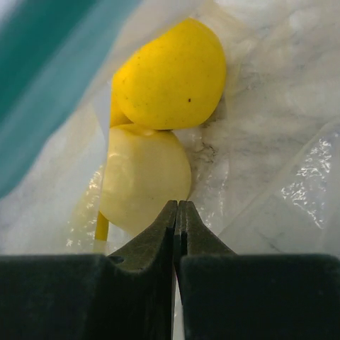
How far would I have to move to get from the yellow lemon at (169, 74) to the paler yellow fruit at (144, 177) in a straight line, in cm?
7.2

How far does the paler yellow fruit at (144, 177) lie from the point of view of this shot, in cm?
20.0

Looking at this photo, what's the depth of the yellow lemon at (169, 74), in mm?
187

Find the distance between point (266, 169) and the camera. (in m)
0.187

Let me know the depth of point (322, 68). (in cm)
16.8

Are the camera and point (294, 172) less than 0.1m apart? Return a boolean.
False

